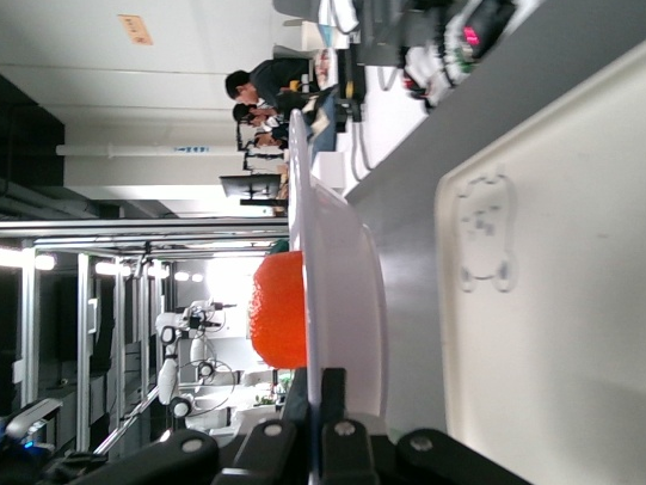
Tell me whether the surface at (438,345) is closer to the camera than the surface at (553,12). Reply YES or NO.
=> NO.
Note to self: check how much farther the surface at (339,35) is from the camera than the surface at (453,399). No need to be exact.
=> My estimate is 70 centimetres.
Please tell me the depth of the surface at (579,313) as seen from the camera. No need to be exact.
=> Close to 26 centimetres.
